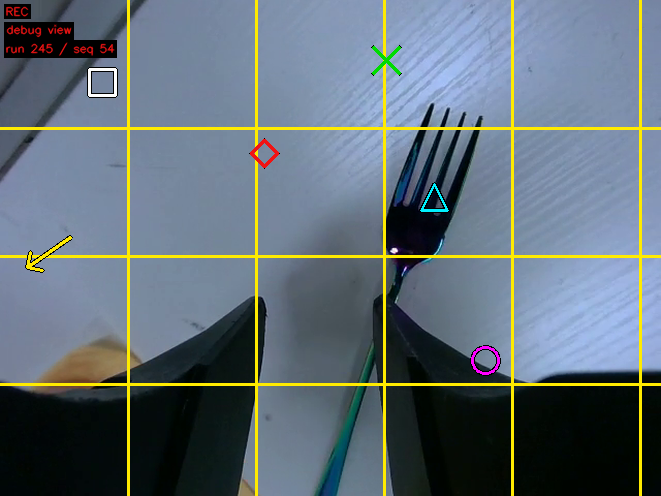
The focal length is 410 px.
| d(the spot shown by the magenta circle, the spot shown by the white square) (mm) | 199 |
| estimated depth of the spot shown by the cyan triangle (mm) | 154 |
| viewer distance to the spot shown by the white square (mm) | 172 |
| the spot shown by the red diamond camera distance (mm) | 165 |
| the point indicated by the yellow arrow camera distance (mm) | 203 |
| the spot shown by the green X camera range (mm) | 148 |
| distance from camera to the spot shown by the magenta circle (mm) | 168 |
